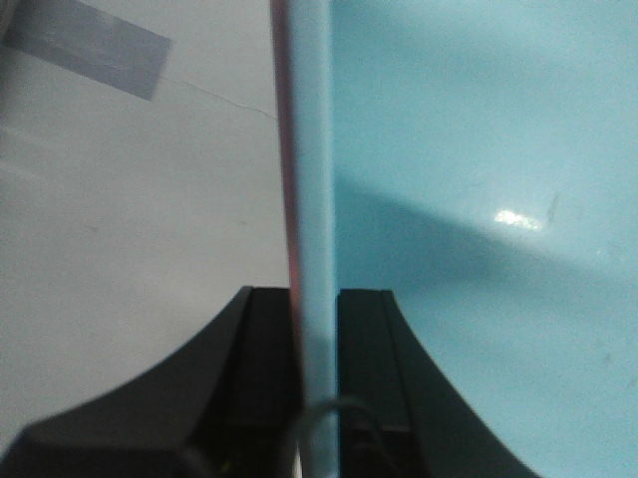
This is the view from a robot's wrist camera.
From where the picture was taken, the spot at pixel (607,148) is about 16 cm away.
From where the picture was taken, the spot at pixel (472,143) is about 16 cm away.
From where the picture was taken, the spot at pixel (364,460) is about 7 cm away.
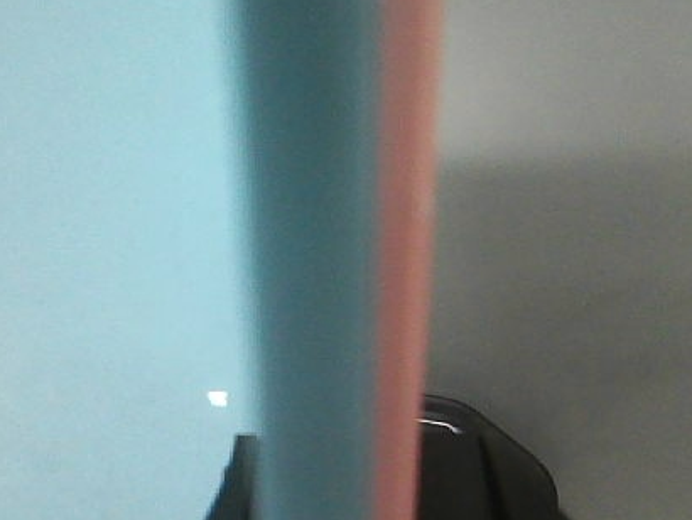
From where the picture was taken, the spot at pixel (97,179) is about 17 cm away.
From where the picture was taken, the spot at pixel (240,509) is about 10 cm away.
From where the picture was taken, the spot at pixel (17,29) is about 16 cm away.
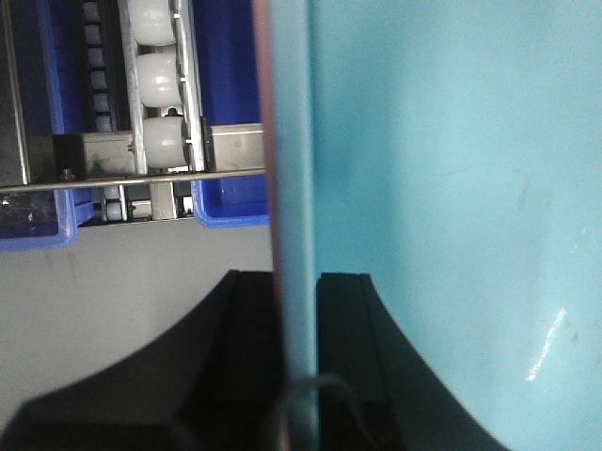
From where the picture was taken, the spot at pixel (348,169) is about 17 cm away.
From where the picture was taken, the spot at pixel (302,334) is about 8 cm away.
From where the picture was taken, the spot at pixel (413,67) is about 17 cm away.
